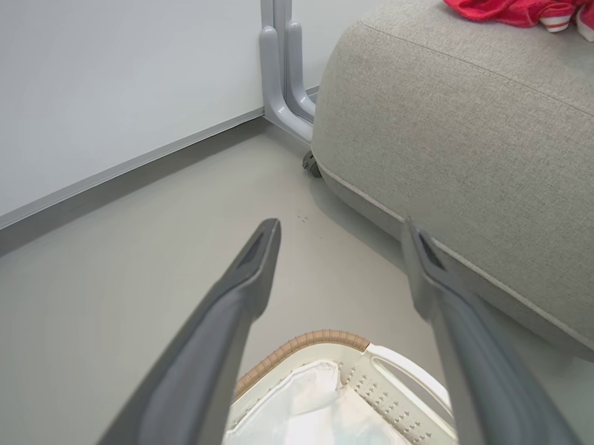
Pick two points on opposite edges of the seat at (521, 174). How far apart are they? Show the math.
Physical size ≈ 35.3 cm
Edges: (516, 319), (528, 29)
Size in pixels = √((528 - 516)² + (319 - 29)²) = 290 px
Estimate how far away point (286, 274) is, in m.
0.480
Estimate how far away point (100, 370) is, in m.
0.360
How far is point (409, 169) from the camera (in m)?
0.375
